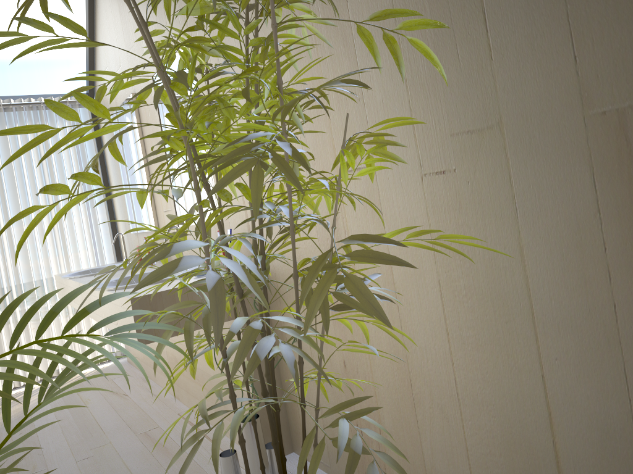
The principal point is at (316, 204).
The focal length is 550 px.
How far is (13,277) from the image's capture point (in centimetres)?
398

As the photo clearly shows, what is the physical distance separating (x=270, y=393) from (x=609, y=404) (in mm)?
651

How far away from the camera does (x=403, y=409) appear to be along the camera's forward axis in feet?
5.18

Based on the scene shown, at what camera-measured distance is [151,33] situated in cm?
107

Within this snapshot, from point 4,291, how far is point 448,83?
12.4 ft

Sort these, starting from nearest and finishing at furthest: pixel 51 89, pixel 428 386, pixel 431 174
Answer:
1. pixel 431 174
2. pixel 428 386
3. pixel 51 89

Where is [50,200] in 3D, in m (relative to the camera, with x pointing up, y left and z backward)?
(0.03, 2.00, -4.13)

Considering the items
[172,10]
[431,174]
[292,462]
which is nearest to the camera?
[431,174]

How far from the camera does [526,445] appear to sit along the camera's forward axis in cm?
122

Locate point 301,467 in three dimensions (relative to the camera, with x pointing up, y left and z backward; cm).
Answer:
(-44, 3, -91)

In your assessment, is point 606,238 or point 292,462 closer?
point 606,238

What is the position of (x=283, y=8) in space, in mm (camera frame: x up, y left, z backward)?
(644, 109, -1803)

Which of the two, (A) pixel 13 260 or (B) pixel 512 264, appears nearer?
(B) pixel 512 264

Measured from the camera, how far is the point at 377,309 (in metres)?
0.72

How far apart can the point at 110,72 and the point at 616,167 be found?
37.2 inches

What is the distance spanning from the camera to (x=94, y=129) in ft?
14.4

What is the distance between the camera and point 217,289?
668 mm

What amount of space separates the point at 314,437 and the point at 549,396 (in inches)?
20.0

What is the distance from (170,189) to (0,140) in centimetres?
177

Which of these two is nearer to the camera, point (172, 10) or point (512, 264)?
point (512, 264)

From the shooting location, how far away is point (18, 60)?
13175 mm

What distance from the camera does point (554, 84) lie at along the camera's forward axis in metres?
1.03

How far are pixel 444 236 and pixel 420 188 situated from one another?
49cm
